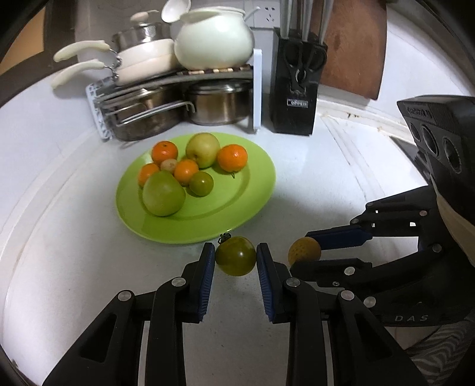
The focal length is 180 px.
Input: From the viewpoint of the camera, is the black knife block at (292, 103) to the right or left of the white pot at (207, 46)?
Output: right
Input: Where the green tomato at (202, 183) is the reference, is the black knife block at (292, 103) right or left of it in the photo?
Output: right
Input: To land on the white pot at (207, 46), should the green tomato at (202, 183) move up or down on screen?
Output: up
